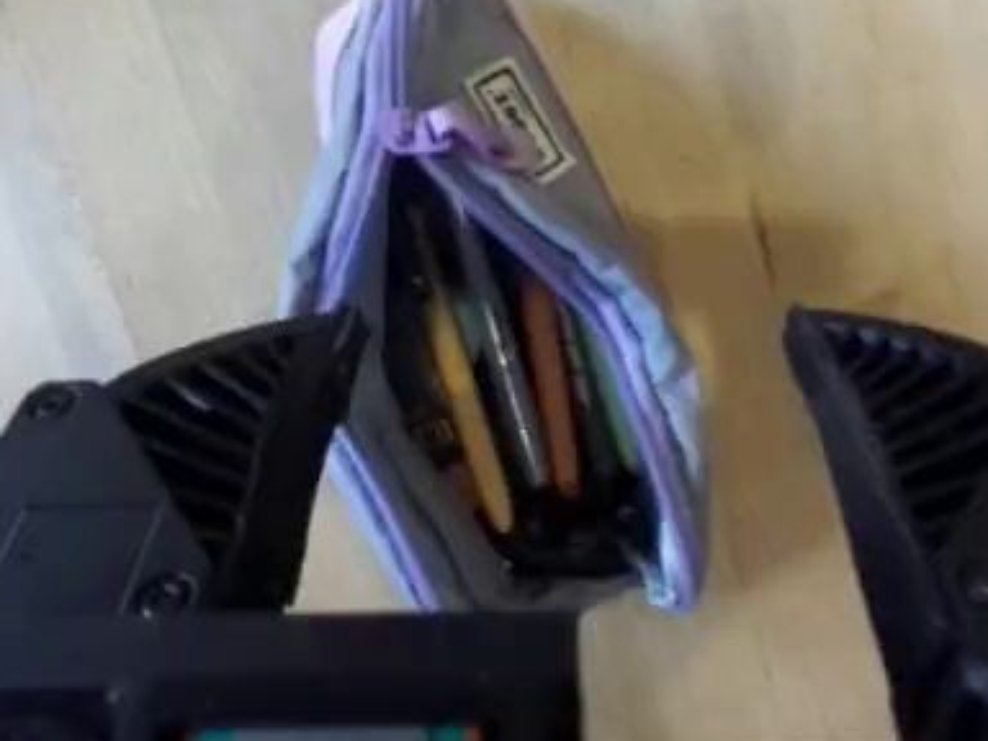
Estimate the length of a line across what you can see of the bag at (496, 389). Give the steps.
Real size ≈ 21.5 cm
Edges: (320, 31), (598, 597)
Apparent size = √((598 − 320)² + (597 − 31)²) = 631 px
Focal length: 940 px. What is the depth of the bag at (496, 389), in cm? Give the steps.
Distance from the camera = focal length × real size / apparent size = 940 × 21.5 / 631 = 32.0 cm
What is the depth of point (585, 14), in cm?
34.1
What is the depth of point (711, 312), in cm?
35.3
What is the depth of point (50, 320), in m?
0.34
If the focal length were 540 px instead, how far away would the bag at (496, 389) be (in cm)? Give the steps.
Distance from the camera = focal length × real size / apparent size = 540 × 21.5 / 631 = 18.4 cm
